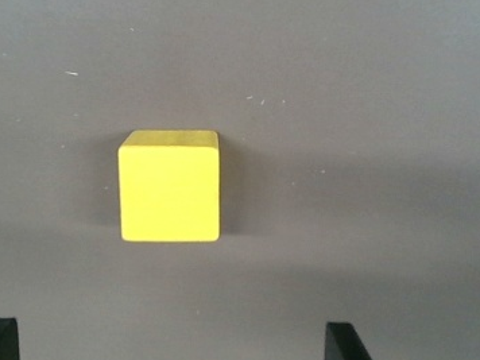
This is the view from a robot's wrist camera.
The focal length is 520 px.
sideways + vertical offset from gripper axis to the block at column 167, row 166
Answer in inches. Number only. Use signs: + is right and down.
[-0.3, -1.6]
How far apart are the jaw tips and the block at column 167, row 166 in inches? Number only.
3.8
